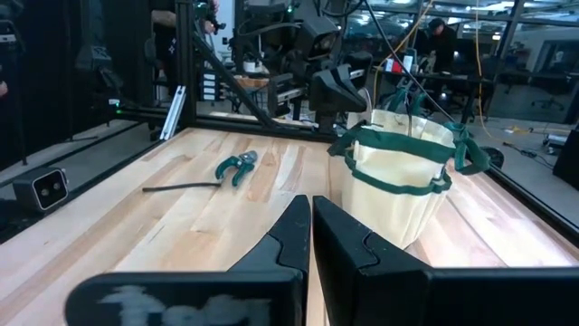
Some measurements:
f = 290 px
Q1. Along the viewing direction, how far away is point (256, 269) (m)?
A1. 0.058 metres

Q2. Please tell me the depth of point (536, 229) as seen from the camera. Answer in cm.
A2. 45.0 centimetres

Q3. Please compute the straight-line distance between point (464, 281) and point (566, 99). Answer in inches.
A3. 236.5 inches

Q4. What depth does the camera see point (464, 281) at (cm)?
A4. 3.5 centimetres

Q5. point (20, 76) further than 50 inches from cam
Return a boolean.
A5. True

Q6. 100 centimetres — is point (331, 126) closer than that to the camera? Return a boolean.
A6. True

